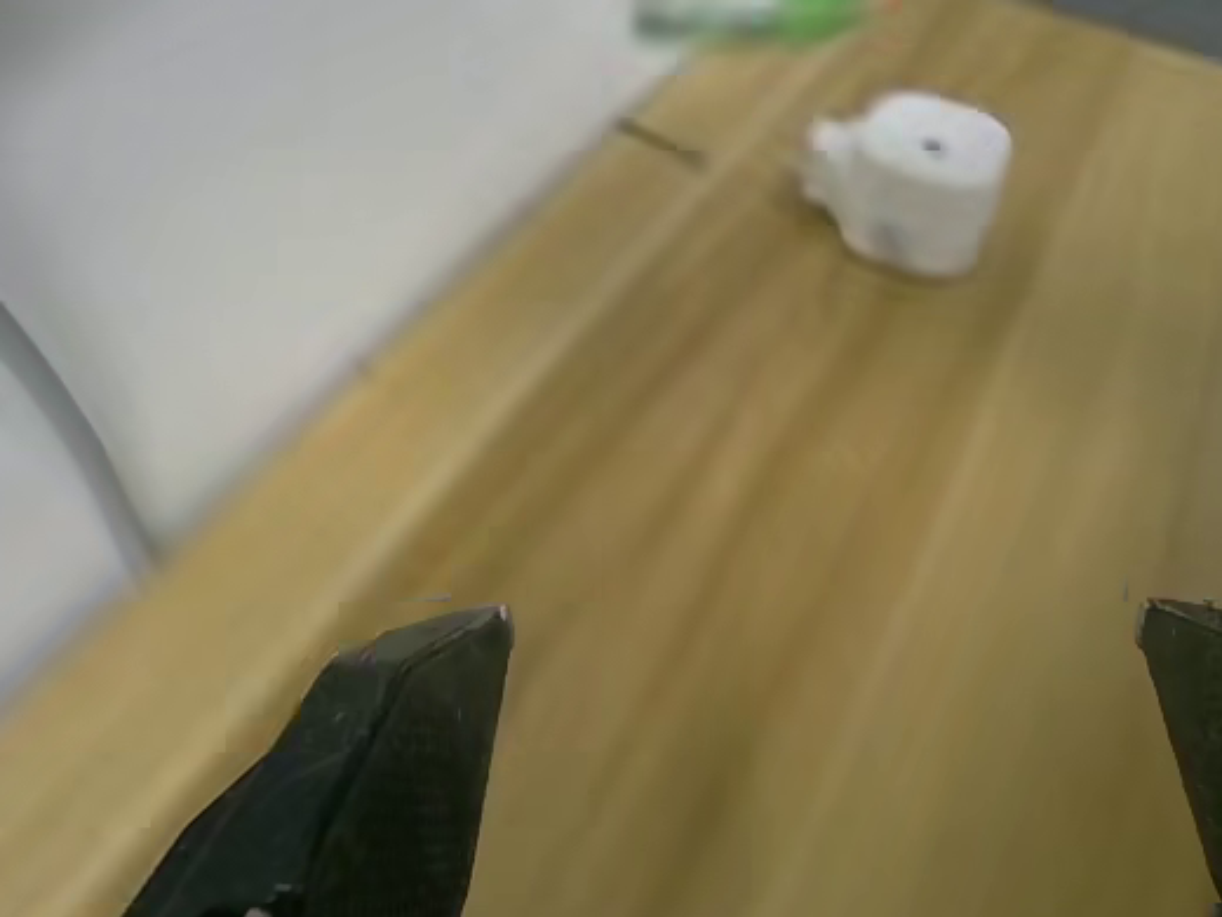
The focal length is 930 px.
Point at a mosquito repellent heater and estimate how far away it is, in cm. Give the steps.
Pixel: (910, 177)
Edge pixels: (803, 143), (997, 208)
Span in pixels = √((997 - 803)² + (208 - 143)²) = 205 px
True span ≈ 7.8 cm
Distance from the camera = focal length · true span / span in pixels = 930 · 7.8 / 205 = 35.4 cm
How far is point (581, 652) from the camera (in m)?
0.268
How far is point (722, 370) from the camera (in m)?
0.339
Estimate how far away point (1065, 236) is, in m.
0.403
